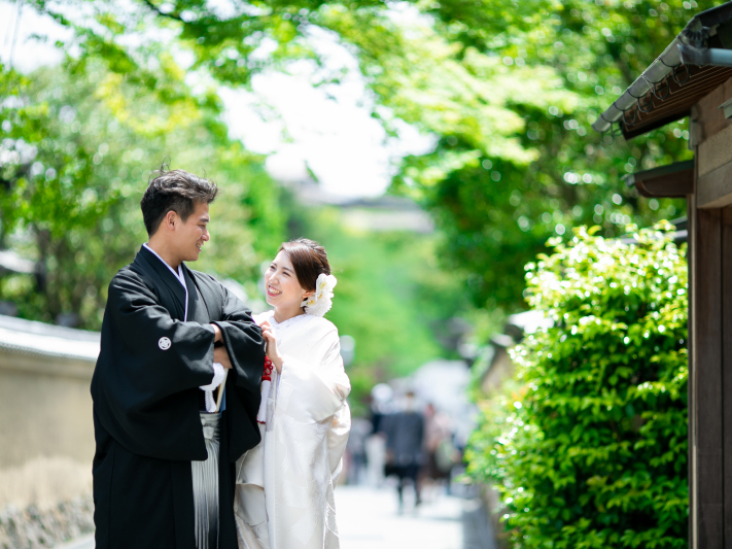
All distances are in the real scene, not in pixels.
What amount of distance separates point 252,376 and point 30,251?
27.0 m

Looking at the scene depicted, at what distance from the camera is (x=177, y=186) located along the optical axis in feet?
23.0

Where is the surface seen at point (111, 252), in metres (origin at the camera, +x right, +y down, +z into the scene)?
(-4.69, -0.40, 31.31)

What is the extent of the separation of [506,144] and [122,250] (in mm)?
13985

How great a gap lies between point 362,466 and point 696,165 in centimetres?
3779

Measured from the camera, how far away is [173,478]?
676 cm

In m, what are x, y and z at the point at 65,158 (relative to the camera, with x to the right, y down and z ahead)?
(-2.43, -0.94, 13.76)

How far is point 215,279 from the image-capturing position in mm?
7865

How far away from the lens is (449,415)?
5559 cm

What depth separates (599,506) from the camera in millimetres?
10083

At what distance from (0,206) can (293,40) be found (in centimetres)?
466

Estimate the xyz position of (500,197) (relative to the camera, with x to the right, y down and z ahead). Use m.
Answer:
(1.90, -1.09, 23.90)

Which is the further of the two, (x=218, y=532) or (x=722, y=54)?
(x=218, y=532)

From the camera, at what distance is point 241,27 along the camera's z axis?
15377 mm

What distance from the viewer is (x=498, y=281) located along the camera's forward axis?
26.2 metres

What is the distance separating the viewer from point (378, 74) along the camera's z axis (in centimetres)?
1684

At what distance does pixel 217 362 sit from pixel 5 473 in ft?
29.3

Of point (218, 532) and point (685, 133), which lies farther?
point (685, 133)

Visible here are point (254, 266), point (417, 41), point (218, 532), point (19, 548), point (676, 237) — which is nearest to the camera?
point (218, 532)

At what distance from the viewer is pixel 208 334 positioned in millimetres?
6689

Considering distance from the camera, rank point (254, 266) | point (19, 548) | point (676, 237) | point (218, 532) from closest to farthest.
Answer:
point (218, 532) → point (676, 237) → point (19, 548) → point (254, 266)

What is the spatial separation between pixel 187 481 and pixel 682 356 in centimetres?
424

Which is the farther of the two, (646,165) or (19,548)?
(646,165)
